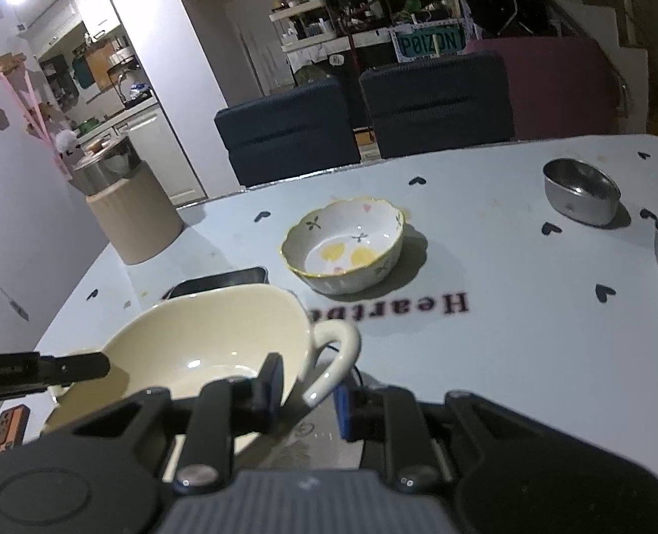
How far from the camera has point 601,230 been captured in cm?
36.9

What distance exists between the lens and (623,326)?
271 mm

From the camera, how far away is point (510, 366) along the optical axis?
0.289 metres

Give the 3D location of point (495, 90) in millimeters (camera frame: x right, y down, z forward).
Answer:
(439, -464, 822)

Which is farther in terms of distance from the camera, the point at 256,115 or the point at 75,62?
the point at 75,62

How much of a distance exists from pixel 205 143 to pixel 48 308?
161.3 cm

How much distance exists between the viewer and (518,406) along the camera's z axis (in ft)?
0.848

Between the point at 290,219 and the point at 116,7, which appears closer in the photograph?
the point at 290,219

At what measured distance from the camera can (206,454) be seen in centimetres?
6.0

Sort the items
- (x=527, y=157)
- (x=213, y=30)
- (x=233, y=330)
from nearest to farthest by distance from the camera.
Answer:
(x=233, y=330)
(x=527, y=157)
(x=213, y=30)

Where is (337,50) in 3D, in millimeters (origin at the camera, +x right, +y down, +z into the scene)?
(63, -1241, 1870)

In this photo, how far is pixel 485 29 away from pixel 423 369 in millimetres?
1922

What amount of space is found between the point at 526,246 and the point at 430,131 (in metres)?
0.630

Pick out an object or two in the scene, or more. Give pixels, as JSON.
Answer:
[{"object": "round steel bowl", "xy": [582, 190]}]

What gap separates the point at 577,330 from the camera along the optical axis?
29.0 centimetres

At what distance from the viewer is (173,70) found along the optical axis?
191.4cm

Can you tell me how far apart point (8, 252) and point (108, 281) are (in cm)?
56.2

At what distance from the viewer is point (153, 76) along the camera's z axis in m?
1.943
